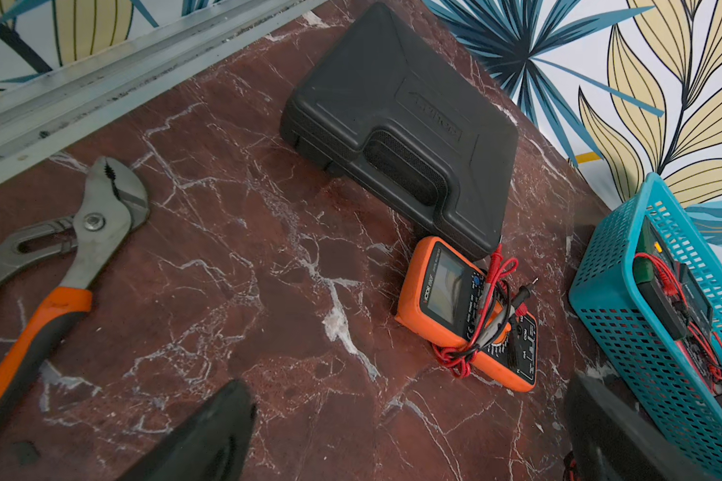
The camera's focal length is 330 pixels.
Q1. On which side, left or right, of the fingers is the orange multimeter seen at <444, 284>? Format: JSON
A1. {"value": "right"}

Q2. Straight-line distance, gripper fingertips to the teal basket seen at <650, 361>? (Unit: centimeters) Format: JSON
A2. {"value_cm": 43.7}

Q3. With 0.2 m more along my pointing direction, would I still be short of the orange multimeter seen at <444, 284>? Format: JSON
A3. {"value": false}

